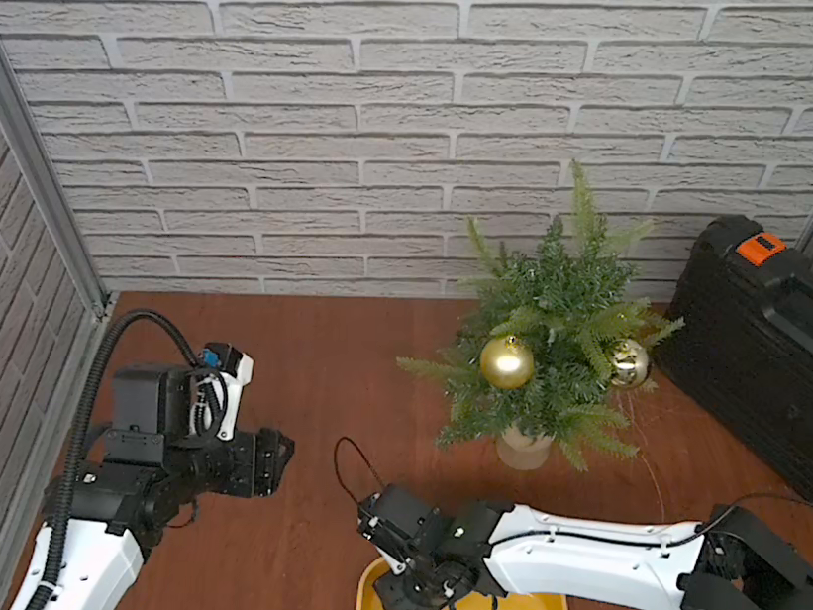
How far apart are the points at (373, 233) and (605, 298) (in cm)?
48.9
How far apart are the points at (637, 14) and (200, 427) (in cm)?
73.3
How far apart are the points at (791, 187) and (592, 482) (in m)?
0.560
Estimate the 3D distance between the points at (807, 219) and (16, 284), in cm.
121.1
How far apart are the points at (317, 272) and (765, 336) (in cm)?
69.6
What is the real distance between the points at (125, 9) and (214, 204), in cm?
30.6
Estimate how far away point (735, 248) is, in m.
0.908
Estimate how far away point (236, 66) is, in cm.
95.1
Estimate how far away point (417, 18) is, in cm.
90.3
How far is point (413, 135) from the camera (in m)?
1.034
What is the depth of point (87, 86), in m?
0.974
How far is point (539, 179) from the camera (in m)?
1.090
